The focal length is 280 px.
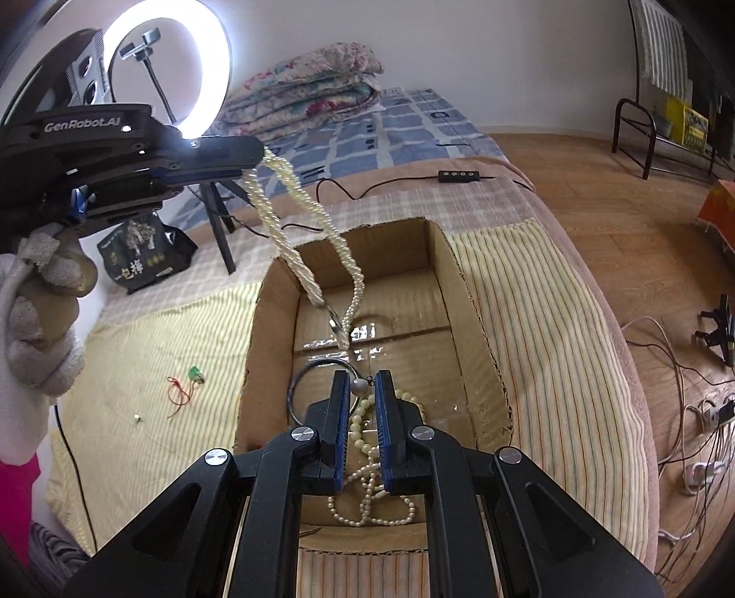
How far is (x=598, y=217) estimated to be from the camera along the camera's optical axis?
0.715 m

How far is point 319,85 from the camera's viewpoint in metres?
0.794

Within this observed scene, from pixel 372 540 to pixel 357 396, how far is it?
0.396 feet

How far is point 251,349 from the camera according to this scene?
0.719 ft

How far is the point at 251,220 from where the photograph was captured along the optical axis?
50.5cm

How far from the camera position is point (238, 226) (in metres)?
0.508

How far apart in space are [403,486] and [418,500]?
0.459 ft

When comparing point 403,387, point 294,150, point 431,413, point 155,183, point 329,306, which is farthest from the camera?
point 294,150

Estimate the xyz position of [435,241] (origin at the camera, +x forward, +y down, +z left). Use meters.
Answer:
(0.258, -0.062, -0.070)

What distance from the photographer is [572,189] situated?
835 millimetres

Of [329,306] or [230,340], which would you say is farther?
[230,340]

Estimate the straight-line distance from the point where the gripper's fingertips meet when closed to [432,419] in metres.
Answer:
0.101

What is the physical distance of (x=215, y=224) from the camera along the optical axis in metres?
0.390

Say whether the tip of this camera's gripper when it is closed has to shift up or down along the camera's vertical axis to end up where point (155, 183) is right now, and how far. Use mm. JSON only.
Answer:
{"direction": "up", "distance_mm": 106}

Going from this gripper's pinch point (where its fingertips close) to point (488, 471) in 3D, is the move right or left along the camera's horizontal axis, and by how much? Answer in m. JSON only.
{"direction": "right", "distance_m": 0.032}

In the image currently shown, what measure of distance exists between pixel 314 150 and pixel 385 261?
2.072 feet

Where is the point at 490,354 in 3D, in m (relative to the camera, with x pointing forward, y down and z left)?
(0.160, 0.030, -0.080)

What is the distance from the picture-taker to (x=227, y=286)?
0.385 meters

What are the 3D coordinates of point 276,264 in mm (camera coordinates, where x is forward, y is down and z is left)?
(280, -43, 87)

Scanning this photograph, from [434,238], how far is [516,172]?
0.316m

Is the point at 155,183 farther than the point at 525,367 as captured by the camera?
No

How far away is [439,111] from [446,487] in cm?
104.3

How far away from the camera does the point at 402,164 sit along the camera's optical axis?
1.604 feet

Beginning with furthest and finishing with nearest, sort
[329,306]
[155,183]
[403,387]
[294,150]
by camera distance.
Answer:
1. [294,150]
2. [329,306]
3. [403,387]
4. [155,183]

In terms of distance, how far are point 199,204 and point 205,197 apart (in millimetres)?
510

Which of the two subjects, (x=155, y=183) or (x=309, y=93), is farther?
(x=309, y=93)

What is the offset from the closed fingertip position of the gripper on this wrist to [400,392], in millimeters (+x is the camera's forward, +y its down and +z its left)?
(90, 33, -30)
